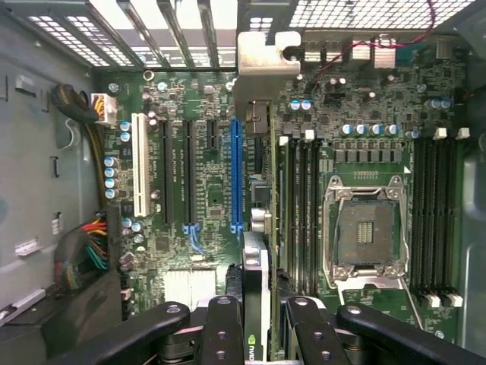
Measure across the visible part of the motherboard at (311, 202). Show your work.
Physical span ≈ 30.5 cm
Opposite edges: (120, 213), (459, 195)
Apparent span = √((459 - 120)² + (213 - 195)²) = 339 px
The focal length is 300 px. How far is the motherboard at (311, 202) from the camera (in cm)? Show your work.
Distance from the camera = focal length · physical span / apparent span = 300 · 30.5 / 339 = 27.0 cm
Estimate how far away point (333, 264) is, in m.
0.269
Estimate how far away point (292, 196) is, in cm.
26.5
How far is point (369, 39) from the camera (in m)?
0.234
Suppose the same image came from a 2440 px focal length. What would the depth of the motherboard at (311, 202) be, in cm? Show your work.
Distance from the camera = focal length · physical span / apparent span = 2440 · 30.5 / 339 = 219.5 cm
